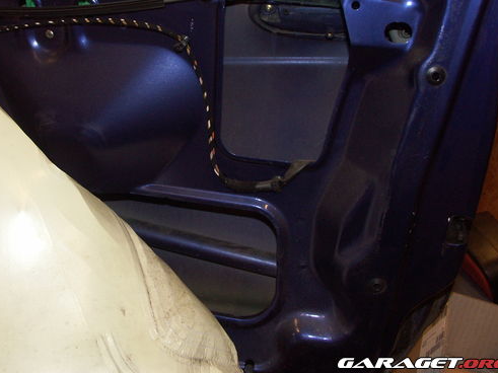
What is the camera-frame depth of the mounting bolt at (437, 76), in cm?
66.0
